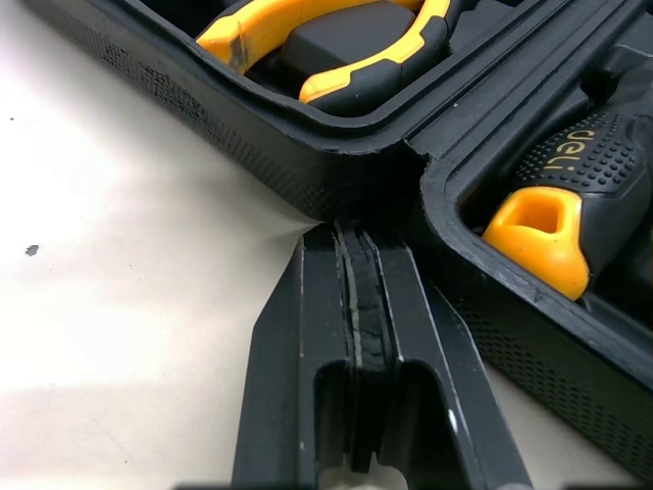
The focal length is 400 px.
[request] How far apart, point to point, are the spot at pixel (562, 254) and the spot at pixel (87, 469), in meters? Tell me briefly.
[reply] The distance is about 0.098 m.
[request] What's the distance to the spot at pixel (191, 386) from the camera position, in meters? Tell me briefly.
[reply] It's about 0.084 m away.
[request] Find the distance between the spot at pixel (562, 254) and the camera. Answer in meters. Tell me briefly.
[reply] Estimated at 0.070 m.
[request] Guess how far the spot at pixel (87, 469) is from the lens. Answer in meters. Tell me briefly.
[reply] I'd estimate 0.076 m.
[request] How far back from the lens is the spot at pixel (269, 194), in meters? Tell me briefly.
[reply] 0.111 m.
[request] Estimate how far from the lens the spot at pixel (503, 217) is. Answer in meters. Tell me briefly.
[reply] Depth: 0.083 m.
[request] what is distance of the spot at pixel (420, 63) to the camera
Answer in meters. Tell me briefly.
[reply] About 0.101 m.
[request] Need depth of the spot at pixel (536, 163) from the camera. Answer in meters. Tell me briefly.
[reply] It's 0.090 m away.
